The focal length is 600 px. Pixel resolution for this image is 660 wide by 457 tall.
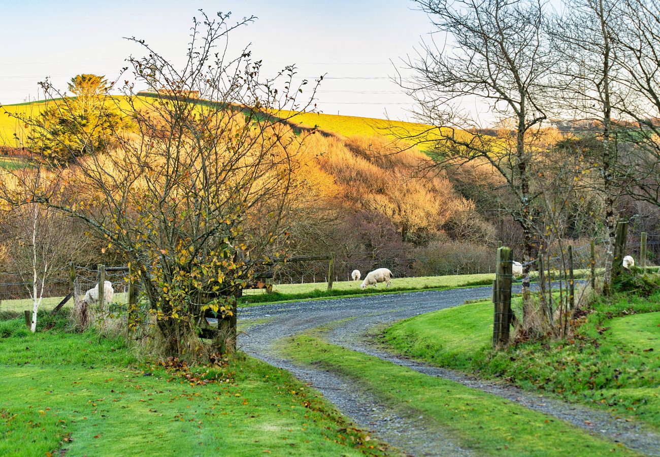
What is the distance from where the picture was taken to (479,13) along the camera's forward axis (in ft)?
50.3

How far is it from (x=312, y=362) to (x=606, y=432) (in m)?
8.08

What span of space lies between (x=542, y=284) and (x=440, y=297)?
1744 centimetres

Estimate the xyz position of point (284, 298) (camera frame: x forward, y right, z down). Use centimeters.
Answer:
(3138, -242, 370)

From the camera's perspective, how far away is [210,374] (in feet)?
39.1

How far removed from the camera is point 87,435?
784cm

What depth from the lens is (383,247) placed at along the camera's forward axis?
56.0 metres

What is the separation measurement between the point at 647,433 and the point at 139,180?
29610mm

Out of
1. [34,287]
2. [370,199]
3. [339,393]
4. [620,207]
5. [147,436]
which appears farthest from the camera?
[370,199]

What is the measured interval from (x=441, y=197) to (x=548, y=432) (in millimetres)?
58822

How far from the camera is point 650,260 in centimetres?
4350

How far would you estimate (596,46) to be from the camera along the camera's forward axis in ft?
52.0

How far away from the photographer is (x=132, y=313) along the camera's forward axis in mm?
13016

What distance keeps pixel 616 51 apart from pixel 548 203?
17.9 feet

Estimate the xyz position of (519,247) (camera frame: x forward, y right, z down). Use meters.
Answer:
(58.44, 18.52, 1.86)

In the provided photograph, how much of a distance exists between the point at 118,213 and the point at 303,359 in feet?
19.9

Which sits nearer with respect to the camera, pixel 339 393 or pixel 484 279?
pixel 339 393

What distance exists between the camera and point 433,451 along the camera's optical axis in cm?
778

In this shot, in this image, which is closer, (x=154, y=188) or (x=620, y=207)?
(x=154, y=188)

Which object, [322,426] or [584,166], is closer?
[322,426]

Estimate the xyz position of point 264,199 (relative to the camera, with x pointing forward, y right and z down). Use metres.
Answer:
(14.31, -1.58, -0.70)

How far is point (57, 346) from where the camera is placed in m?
16.0

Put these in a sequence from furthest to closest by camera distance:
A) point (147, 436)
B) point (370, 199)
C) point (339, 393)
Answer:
1. point (370, 199)
2. point (339, 393)
3. point (147, 436)
